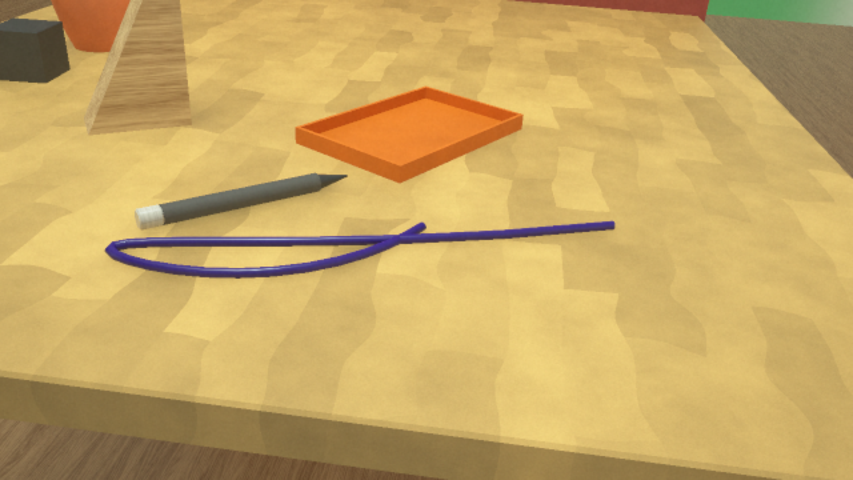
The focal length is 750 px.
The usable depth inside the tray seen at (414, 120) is 0.011 m.
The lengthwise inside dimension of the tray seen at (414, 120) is 0.163 m.
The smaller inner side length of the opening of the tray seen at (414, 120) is 0.105 m.
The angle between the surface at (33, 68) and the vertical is 0 degrees.
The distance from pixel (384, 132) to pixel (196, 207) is 0.205 m.
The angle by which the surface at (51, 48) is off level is 90 degrees.
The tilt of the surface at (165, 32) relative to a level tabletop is 90 degrees.
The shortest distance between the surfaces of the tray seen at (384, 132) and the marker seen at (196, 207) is 0.028 m.
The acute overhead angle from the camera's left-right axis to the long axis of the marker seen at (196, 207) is 35 degrees.
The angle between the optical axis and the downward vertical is 62 degrees.
